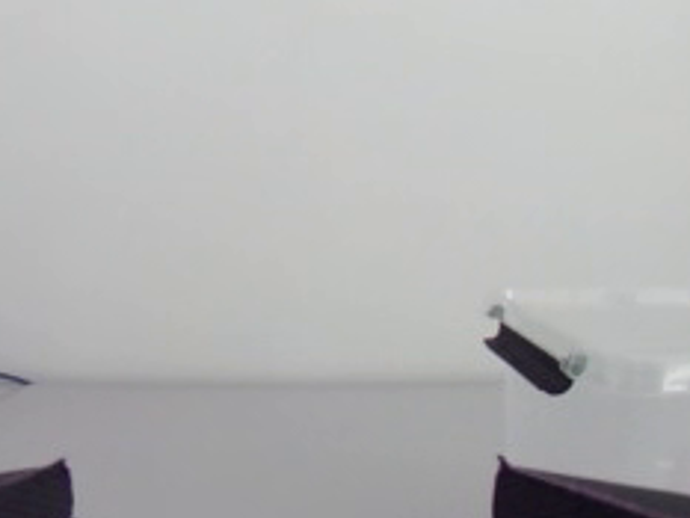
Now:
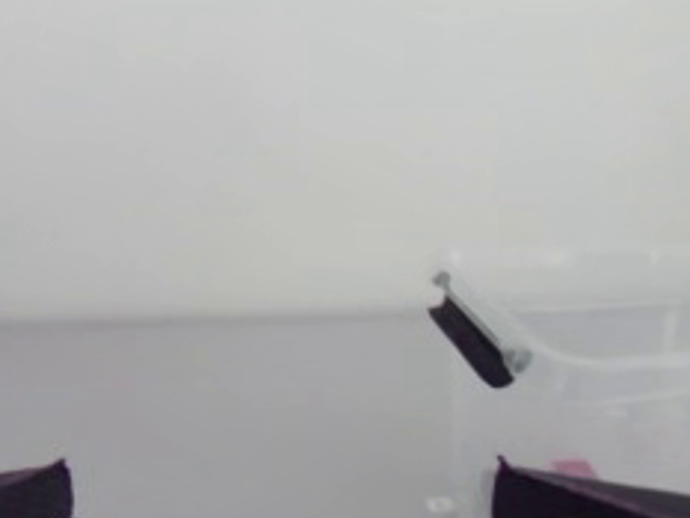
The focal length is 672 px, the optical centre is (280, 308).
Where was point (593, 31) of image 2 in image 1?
[633, 99]
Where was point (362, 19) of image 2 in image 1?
[413, 89]
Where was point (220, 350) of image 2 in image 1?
[270, 410]
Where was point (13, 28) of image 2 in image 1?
[77, 88]
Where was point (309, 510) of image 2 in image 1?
out of view
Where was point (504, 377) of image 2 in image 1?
[563, 382]
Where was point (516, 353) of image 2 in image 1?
[572, 359]
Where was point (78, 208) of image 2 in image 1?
[134, 267]
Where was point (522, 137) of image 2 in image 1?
[567, 205]
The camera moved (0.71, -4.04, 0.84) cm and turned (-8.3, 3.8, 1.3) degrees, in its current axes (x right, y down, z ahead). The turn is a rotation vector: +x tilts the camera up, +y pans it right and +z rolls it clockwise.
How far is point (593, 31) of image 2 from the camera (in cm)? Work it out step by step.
Same point in image 1: (633, 99)
Lens distortion: too large to triangulate
Depth ≈ 70.6 cm
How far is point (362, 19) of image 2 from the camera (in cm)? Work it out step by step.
Same point in image 1: (413, 89)
Lens distortion: too large to triangulate
Depth ≈ 69.3 cm
